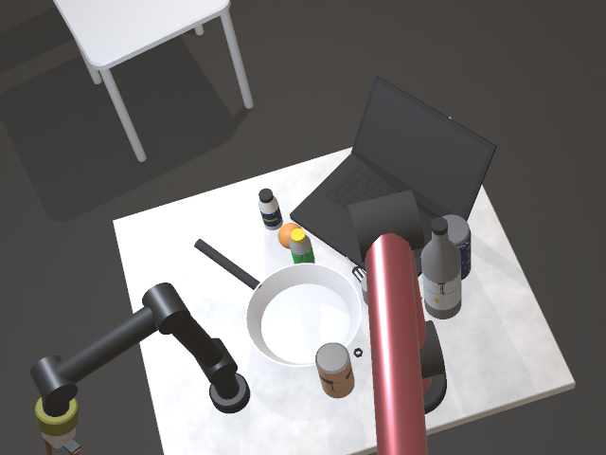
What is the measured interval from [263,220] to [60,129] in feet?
4.49

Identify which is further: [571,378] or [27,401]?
[27,401]

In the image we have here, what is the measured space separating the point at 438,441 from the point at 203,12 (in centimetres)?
134.3

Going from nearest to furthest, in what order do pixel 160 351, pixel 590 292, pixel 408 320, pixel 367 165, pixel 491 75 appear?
1. pixel 408 320
2. pixel 160 351
3. pixel 367 165
4. pixel 590 292
5. pixel 491 75

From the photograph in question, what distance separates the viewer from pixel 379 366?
67.50 inches

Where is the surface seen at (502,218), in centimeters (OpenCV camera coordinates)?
(57.1, -2.6, 309.7)

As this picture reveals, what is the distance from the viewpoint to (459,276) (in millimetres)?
2103

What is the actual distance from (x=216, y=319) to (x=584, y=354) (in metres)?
1.09

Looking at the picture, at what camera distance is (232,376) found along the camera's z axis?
2082 millimetres

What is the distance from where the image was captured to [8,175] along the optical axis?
134.62 inches

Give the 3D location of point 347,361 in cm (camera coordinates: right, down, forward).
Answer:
(8.3, 25.4, 205.1)

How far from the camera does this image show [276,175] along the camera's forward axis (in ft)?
8.07

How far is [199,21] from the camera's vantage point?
10.006 feet

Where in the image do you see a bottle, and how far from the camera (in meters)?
(301, 247), 2.246 meters

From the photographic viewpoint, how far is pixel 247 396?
2146 millimetres

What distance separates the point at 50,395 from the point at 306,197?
0.81 meters

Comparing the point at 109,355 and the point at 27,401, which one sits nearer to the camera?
the point at 109,355

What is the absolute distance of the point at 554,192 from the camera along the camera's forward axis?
3.12 metres
